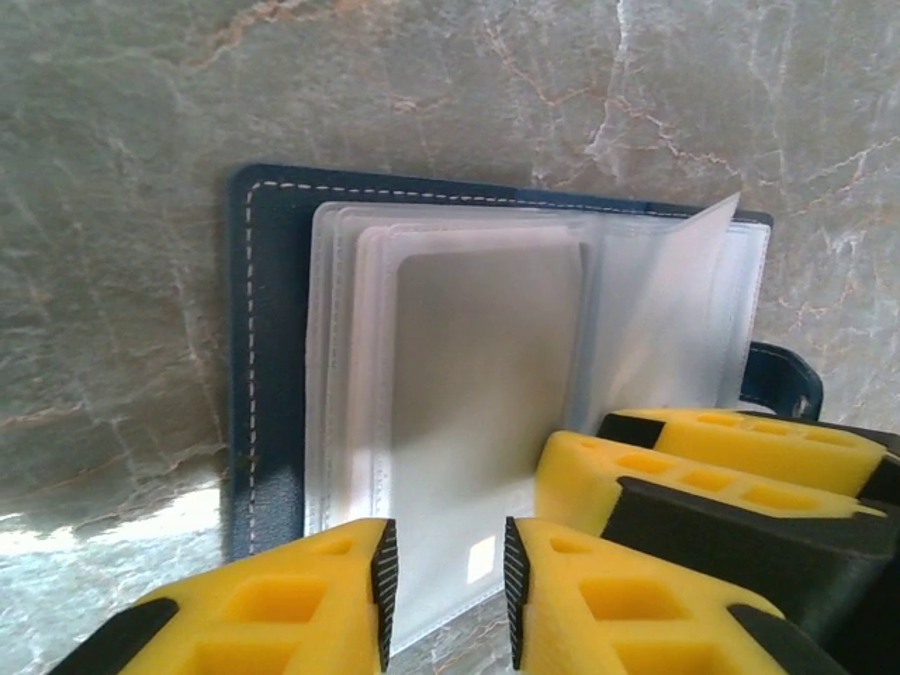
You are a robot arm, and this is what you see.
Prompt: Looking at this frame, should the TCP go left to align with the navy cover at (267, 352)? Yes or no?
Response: yes

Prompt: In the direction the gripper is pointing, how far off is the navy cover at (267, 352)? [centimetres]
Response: Looks like 1.8 centimetres.

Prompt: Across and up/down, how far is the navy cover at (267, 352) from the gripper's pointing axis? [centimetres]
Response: It's 3.3 centimetres left and 2.7 centimetres up in the gripper's frame.

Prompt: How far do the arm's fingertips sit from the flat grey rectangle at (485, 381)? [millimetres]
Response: I estimate 41 millimetres.

